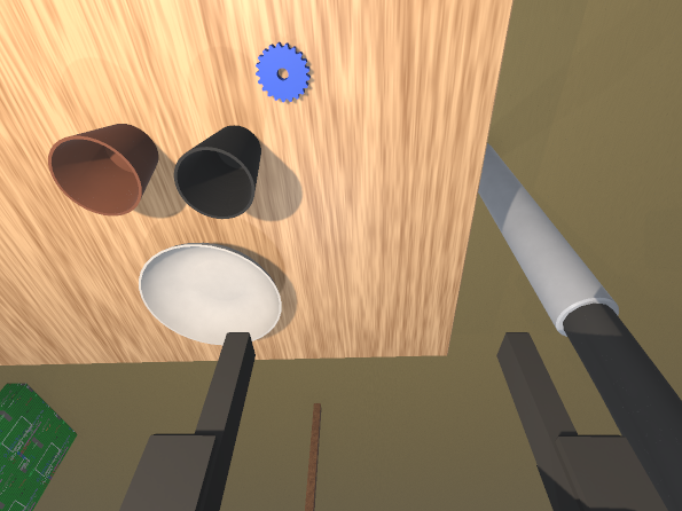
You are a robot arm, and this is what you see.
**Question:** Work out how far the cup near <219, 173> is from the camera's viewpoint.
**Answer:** It's about 418 millimeters away.

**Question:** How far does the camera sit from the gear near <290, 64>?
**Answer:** Depth: 363 millimeters.

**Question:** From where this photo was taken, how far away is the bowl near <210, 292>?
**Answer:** About 564 millimeters.

